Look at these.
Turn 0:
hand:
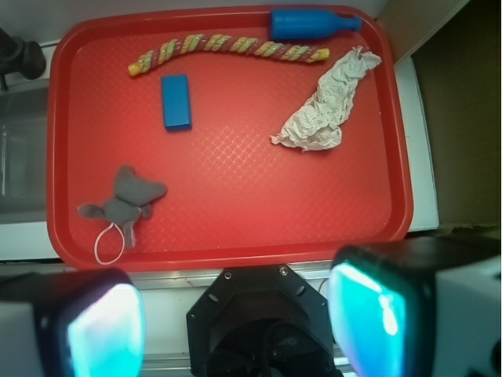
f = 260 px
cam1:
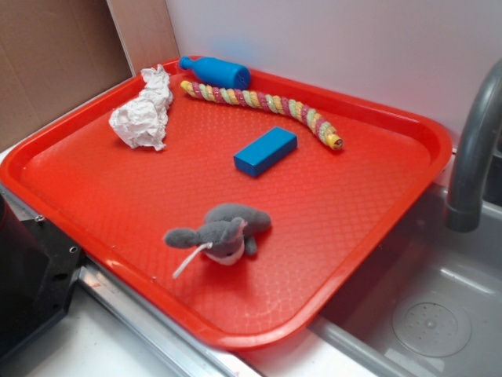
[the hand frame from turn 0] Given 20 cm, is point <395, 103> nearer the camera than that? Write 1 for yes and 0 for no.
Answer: 0
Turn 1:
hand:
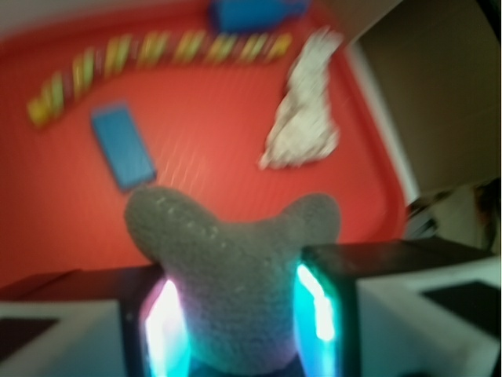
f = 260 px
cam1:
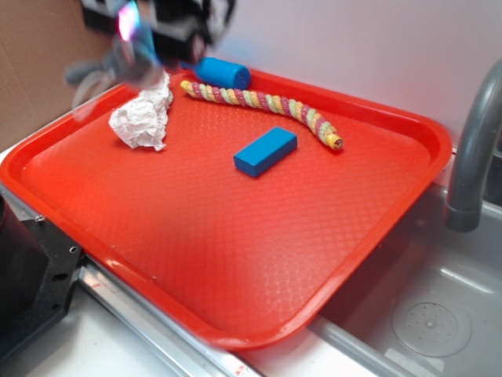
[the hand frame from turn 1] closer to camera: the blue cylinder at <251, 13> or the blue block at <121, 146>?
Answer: The blue block.
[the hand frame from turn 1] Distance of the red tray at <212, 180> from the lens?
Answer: 21.1 cm.
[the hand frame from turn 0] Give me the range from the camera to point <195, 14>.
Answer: 28.3 cm.
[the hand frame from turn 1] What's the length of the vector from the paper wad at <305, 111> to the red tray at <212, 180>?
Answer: 10.1 cm.
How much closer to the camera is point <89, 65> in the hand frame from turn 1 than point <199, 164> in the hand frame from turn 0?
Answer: 10.5 cm.
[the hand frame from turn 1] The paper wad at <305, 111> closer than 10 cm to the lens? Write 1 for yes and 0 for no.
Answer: 0
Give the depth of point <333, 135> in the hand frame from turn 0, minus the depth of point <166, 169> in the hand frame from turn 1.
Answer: 8.2 cm.
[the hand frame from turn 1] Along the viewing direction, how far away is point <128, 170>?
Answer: 18.0 cm.
